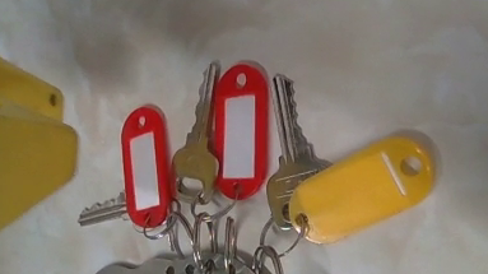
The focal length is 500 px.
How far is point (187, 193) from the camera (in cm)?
19.3
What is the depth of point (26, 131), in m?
0.120
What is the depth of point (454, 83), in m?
0.148
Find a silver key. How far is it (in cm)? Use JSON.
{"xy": [114, 209], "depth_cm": 21.2}
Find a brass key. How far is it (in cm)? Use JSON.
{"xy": [195, 165], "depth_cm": 19.1}
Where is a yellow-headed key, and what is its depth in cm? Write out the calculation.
Position in the image: (387, 177)
Edge pixels: (295, 223), (430, 156)
Apparent span = sqrt((430 - 295)**2 + (223 - 156)**2) = 151 px
Actual span ~ 4.9 cm
Distance = focal length * actual span / apparent span = 500 * 4.9 / 151 = 16.2 cm
